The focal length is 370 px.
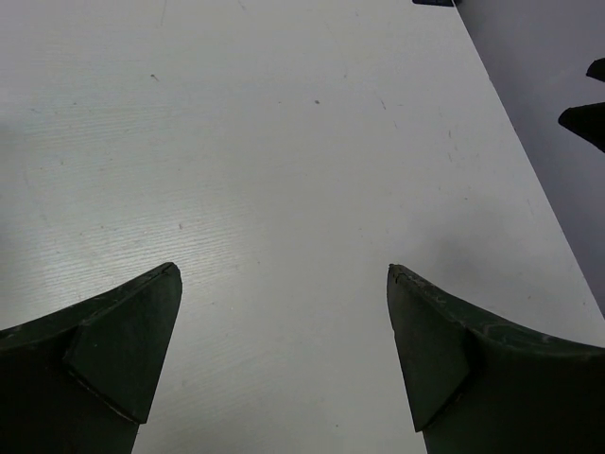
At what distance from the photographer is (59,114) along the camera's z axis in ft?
1.20

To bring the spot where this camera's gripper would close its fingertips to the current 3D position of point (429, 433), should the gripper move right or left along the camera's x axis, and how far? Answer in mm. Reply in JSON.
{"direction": "right", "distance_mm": 42}

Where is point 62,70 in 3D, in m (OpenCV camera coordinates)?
(-0.241, -0.166, 0.381)

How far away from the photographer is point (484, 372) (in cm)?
7.1

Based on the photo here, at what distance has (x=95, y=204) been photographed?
35.6cm

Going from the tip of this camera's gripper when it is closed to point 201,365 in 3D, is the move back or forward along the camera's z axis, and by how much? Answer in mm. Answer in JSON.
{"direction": "forward", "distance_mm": 202}

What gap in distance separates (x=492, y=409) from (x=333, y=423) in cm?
35.8

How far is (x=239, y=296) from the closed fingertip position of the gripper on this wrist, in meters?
0.25

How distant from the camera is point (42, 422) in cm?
7.1

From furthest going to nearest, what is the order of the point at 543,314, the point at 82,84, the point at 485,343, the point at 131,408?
the point at 543,314
the point at 82,84
the point at 131,408
the point at 485,343

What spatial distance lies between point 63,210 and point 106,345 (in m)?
0.31

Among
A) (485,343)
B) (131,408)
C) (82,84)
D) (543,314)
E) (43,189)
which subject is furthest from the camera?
(543,314)

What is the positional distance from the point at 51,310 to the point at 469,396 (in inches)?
13.67

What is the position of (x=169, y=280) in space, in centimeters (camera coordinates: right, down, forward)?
(-4.7, 1.8, 13.7)

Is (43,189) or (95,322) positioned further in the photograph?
(43,189)

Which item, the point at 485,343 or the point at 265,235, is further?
the point at 265,235

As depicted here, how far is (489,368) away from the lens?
0.07m

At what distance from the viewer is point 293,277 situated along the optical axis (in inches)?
16.32

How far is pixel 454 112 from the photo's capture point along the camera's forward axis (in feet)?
2.00

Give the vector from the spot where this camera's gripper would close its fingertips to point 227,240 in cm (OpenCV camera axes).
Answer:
(-6.7, -0.6, 24.7)

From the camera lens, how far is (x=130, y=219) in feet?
1.20

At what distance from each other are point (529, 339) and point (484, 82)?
725mm

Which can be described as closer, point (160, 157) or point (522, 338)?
point (522, 338)

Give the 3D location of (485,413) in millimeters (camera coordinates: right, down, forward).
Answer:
(37, 35, 71)

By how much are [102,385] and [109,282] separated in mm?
280

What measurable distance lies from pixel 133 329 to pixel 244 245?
296 mm

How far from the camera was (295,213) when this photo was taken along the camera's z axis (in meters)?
0.44
